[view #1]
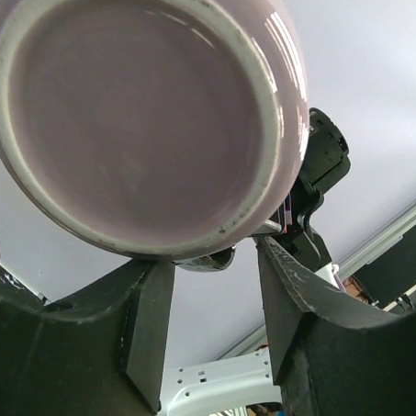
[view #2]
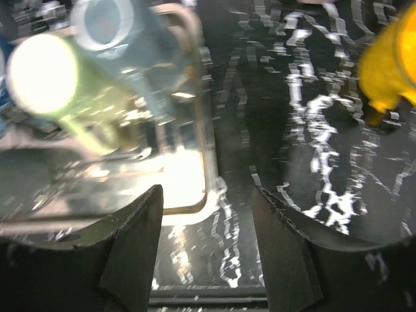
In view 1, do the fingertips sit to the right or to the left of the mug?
Right.

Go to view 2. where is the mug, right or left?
Left.

